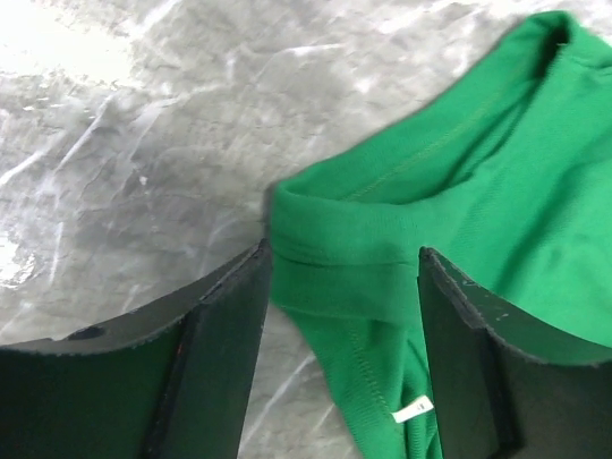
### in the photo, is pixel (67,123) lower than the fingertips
Nope.

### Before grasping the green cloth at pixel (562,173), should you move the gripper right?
Yep.

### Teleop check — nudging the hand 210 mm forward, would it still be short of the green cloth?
Nope.

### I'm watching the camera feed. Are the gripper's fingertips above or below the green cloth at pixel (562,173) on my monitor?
Below.

